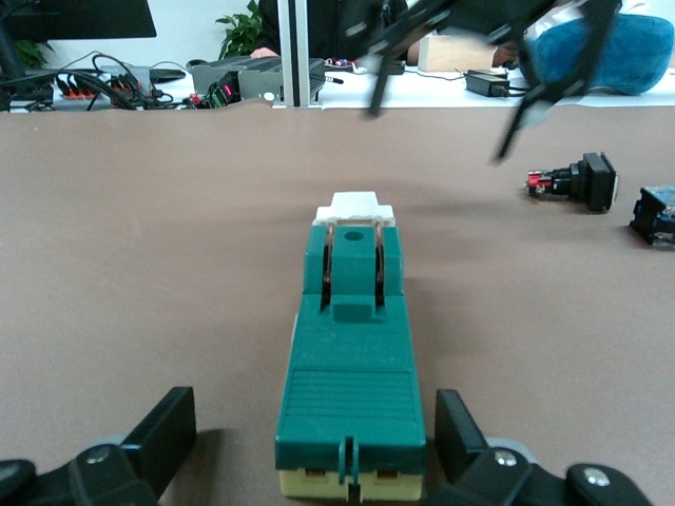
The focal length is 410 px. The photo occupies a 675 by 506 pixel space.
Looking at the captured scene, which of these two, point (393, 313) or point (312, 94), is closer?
point (393, 313)

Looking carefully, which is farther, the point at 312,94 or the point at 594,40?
the point at 312,94

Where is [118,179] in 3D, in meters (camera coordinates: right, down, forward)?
(-0.213, -0.075, 0.389)

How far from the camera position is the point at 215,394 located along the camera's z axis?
6.59 inches

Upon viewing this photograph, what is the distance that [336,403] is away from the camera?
127mm

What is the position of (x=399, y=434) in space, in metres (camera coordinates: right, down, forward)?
(0.017, 0.052, 0.118)

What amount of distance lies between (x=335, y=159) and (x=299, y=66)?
26.1cm

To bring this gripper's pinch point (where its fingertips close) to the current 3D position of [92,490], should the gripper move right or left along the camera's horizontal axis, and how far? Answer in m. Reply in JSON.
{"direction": "left", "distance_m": 0.047}

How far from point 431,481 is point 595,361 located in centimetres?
10.0

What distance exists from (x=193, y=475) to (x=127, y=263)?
0.163 m

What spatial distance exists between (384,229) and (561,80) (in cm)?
16.9

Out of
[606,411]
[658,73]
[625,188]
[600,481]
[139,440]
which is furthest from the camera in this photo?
[658,73]

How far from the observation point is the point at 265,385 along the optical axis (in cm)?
17.2

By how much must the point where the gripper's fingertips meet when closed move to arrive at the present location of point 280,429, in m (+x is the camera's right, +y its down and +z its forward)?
(-0.008, -0.011, -0.044)

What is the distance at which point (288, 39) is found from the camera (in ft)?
1.956

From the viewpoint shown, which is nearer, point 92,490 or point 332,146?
point 92,490

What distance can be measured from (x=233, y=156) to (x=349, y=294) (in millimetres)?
331

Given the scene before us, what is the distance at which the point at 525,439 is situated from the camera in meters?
0.149

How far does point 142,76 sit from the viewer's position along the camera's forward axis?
78.3 centimetres

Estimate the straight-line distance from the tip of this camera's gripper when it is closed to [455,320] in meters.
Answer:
0.087

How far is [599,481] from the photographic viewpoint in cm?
9.3

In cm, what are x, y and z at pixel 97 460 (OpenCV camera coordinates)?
(-6.2, 5.2, 10.4)

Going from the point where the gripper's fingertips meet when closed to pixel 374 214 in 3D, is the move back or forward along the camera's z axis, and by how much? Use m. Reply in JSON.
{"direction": "forward", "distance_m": 0.040}

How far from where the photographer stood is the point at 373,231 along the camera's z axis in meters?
0.188

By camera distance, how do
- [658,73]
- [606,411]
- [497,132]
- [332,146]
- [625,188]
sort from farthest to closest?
1. [658,73]
2. [497,132]
3. [332,146]
4. [625,188]
5. [606,411]

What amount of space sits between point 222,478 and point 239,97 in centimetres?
73.5

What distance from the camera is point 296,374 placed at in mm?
136
